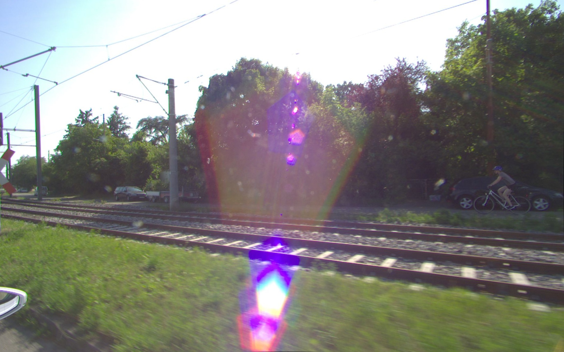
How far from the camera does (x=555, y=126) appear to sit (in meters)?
12.9

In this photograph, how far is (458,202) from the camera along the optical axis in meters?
13.3

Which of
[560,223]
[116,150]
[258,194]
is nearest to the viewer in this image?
[560,223]

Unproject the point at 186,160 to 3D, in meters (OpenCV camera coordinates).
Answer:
(-7.70, -1.64, 23.07)

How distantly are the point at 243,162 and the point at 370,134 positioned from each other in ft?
32.1

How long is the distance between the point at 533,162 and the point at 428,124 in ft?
16.9

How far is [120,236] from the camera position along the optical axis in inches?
323

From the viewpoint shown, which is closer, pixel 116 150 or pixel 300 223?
pixel 300 223

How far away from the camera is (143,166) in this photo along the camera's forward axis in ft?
109

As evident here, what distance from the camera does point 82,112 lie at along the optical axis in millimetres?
77962

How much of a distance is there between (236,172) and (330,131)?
818 centimetres

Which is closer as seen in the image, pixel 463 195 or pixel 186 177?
pixel 463 195

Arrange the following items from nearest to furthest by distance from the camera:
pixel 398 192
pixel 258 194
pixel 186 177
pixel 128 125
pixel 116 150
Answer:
pixel 398 192
pixel 258 194
pixel 186 177
pixel 116 150
pixel 128 125

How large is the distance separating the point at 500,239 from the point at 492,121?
31.8ft

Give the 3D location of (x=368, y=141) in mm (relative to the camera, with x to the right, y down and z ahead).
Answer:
(5730, -2579, 19184)

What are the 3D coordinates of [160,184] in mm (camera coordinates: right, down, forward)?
(-12393, 279, 29263)

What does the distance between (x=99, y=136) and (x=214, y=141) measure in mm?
29032

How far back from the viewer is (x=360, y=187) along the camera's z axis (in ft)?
58.0

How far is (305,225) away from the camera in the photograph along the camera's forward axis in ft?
34.1

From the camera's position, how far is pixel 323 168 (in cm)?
1839

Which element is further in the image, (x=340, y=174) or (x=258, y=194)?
(x=258, y=194)

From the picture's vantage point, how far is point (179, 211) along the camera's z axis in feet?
52.4

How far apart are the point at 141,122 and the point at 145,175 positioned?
28241mm
